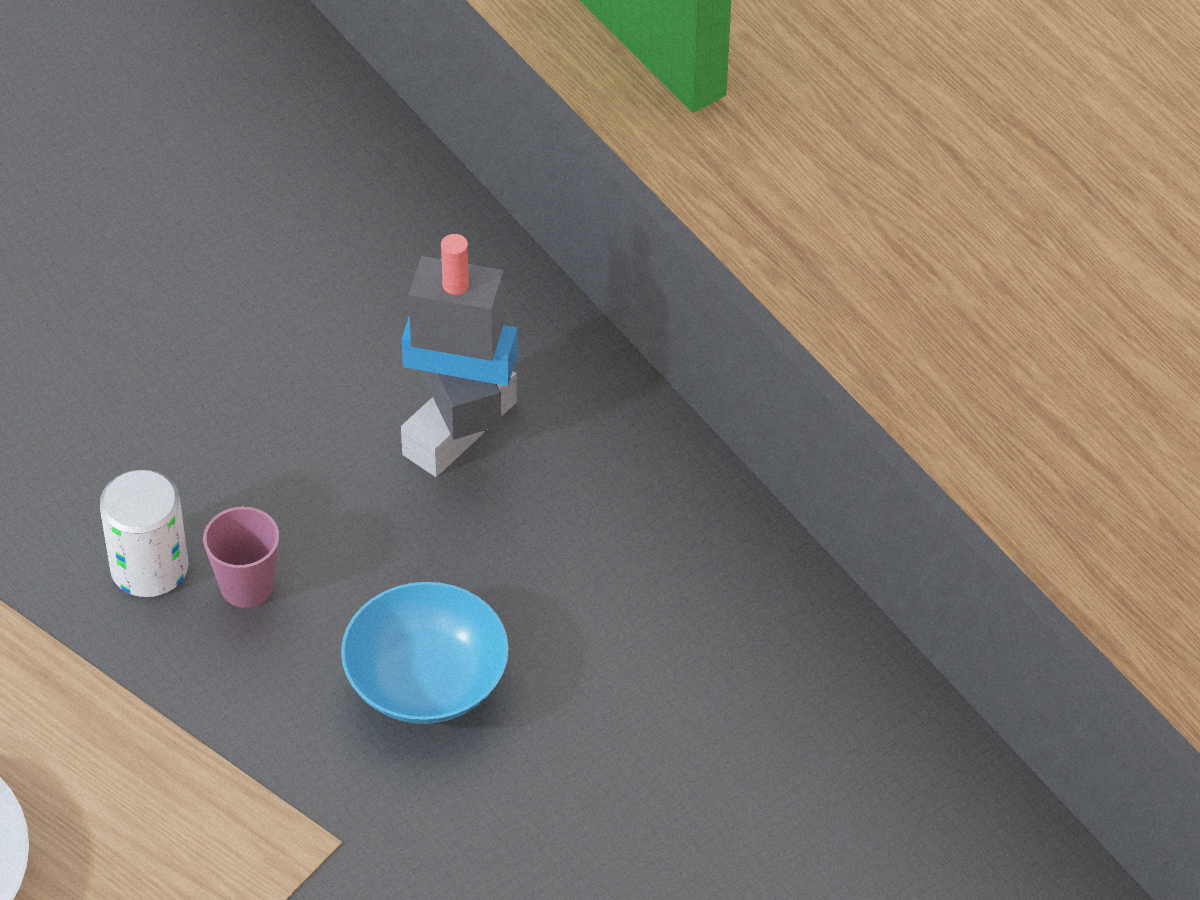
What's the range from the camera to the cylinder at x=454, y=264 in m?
Approximately 3.39 metres.
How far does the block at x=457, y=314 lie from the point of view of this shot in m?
Somewhere near 3.43 metres.
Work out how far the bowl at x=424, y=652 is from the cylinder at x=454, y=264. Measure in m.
0.36 metres or so.
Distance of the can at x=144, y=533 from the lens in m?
Maybe 3.39 metres.
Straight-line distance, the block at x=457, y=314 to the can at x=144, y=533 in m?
Straight line: 0.35 metres.
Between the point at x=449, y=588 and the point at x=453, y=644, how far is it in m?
The distance is about 0.05 metres.
